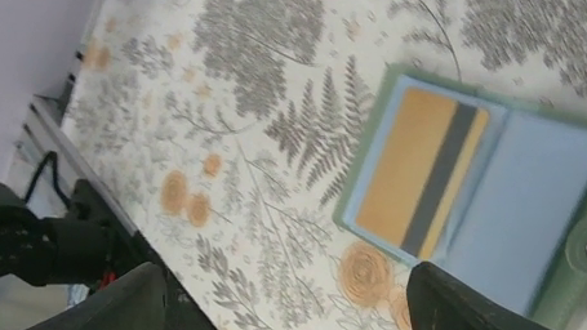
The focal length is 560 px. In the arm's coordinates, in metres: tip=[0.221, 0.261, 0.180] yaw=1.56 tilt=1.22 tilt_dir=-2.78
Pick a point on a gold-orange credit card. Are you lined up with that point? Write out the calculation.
Gold-orange credit card: pixel (437, 129)
Spot straight below the gripper: (514, 285)
Gap right in the picture ≈ -0.040 m
Gap up in the picture ≈ 0.085 m
Picture right, in the arm's axes = (cos(yaw), sin(yaw)) = (cos(1.56), sin(1.56)) = (0.011, 1.000)
Picture up, in the arm's axes = (-sin(yaw), cos(yaw)) = (-1.000, 0.011)
Move = gap right × picture right + gap up × picture up = -0.040 × (0.011, 1.000) + 0.085 × (-1.000, 0.011) = (-0.085, -0.039) m
New position = tip + move = (0.221, 0.261) + (-0.085, -0.039) = (0.136, 0.222) m
Length of the move = √((-0.085)² + (-0.039)²) = 0.094 m
Lined up (within 0.02 m)? 0.094 ≥ 0.02, so no
